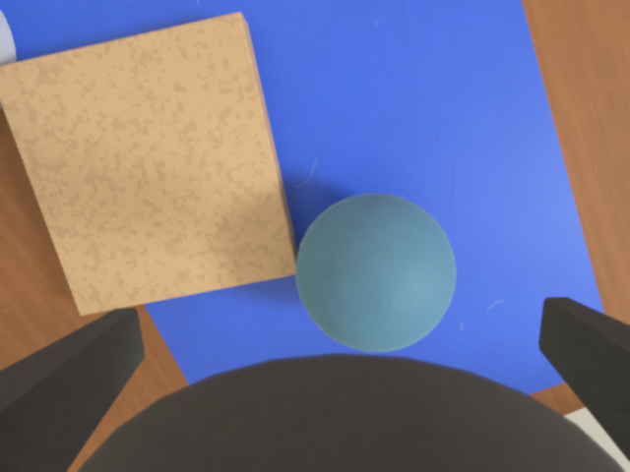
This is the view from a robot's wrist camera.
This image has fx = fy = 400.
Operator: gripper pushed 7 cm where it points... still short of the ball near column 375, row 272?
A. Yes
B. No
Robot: B.
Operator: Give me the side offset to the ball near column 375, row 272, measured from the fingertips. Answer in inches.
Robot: Right 0.6 in.
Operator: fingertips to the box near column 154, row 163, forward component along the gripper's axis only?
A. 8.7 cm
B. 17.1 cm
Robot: A.
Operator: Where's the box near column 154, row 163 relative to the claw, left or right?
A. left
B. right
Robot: A.
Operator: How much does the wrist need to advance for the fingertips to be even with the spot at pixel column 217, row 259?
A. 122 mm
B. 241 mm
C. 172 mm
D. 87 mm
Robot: D.
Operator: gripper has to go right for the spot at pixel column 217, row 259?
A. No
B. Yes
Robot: A.
